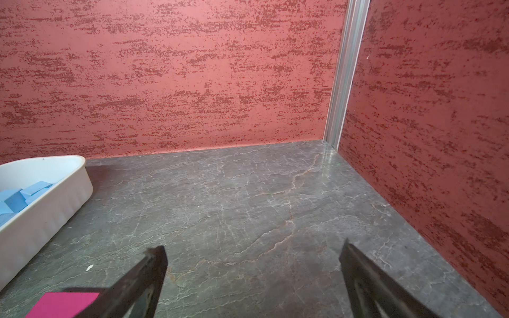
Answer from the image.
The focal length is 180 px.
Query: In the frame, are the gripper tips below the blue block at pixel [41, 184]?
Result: yes
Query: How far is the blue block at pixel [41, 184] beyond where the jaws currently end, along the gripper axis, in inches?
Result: 7.6in
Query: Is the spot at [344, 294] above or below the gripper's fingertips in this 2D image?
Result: below
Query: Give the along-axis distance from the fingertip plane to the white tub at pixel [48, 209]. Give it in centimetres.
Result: 12.2cm
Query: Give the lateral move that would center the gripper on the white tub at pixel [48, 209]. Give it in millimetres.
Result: 278mm to the left
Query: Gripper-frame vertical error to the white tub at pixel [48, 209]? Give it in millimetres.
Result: 82mm down
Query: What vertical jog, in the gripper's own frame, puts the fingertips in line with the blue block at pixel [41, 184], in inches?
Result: 3.8in down
